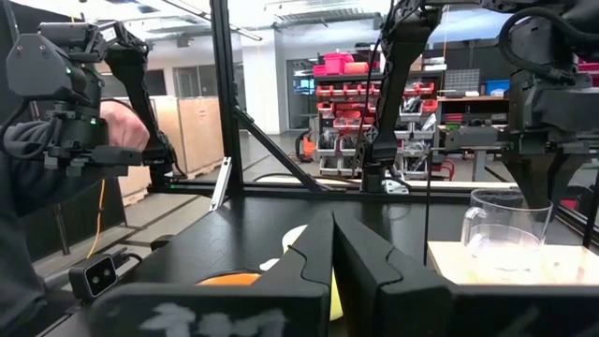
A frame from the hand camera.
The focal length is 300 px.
the shelf board at x=552, y=267 distance from lens = 14.3 inches
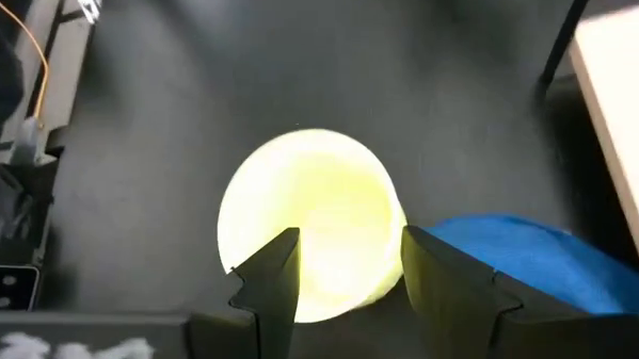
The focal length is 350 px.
the spot at pixel x=443, y=47 distance from lens = 10.1 inches
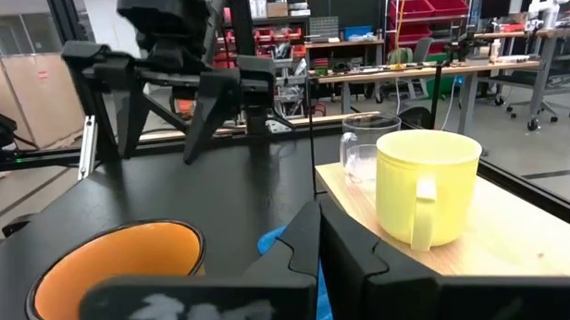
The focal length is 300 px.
the spot at pixel x=60, y=277 distance from lens = 8.1 inches
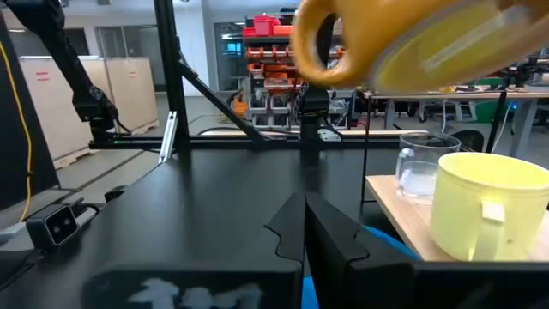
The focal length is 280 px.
the shelf at x=399, y=210 distance from lens = 14.4 inches
